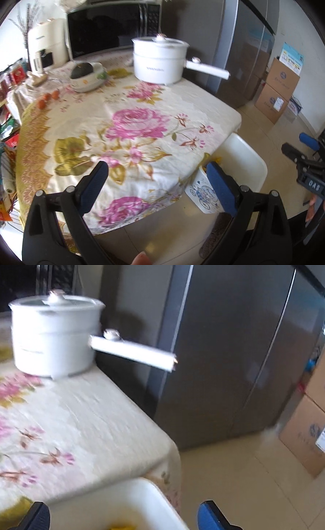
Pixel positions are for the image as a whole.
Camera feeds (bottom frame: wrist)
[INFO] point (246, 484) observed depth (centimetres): 78.2
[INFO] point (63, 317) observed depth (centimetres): 42.3
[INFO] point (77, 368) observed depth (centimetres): 52.1
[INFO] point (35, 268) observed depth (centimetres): 50.9
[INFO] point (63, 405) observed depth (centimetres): 41.9
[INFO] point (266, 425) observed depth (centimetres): 111.8
